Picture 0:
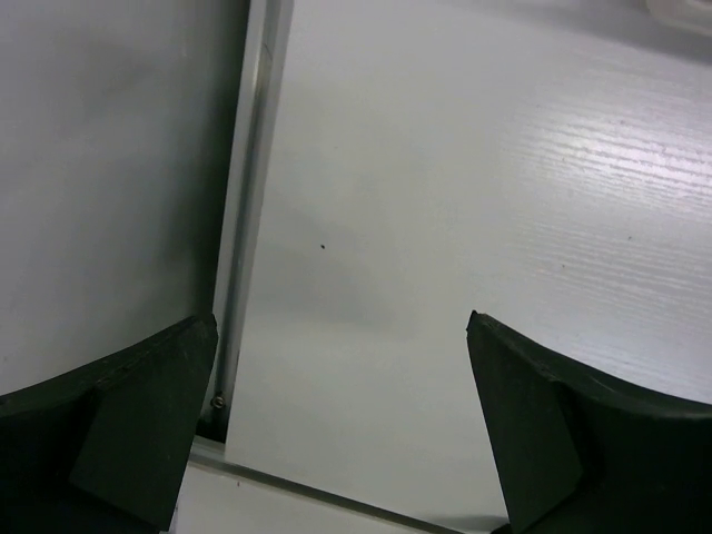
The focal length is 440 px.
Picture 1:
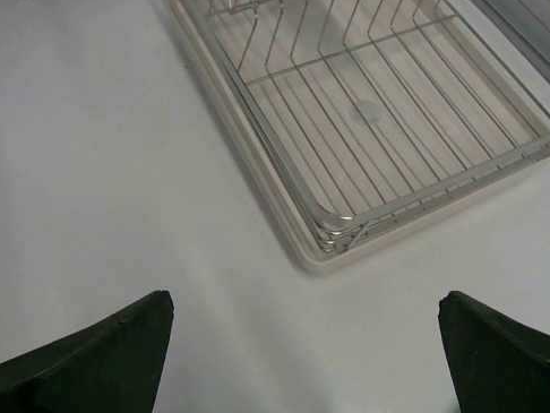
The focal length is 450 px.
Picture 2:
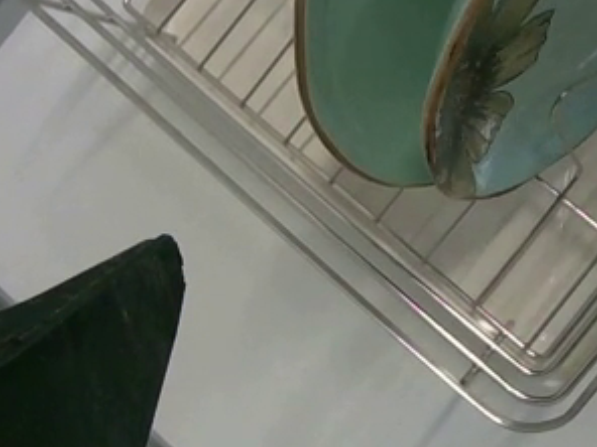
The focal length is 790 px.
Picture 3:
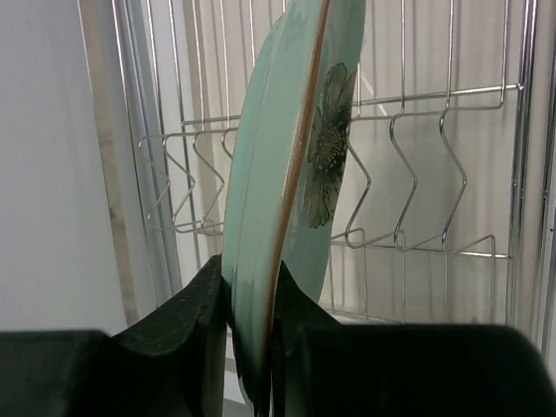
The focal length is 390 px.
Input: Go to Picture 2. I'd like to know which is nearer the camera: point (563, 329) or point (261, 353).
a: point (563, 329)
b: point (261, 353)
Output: a: point (563, 329)
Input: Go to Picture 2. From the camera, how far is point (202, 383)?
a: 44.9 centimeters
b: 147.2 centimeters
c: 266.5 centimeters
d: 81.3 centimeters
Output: a: 44.9 centimeters
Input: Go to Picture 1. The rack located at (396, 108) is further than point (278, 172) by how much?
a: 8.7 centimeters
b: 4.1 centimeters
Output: a: 8.7 centimeters
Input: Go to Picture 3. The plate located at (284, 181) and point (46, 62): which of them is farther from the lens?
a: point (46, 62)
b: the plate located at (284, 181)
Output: a: point (46, 62)
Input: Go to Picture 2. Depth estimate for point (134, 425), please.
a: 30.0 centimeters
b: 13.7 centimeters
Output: b: 13.7 centimeters
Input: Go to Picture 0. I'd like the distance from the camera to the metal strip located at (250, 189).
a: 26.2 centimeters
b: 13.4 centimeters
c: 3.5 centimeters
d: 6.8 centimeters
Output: a: 26.2 centimeters
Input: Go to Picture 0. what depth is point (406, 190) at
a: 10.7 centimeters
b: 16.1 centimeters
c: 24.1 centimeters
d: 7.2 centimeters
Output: c: 24.1 centimeters
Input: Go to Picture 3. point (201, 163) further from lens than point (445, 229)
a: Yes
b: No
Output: a: Yes
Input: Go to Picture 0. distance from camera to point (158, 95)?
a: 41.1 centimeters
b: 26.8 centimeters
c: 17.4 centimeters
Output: b: 26.8 centimeters
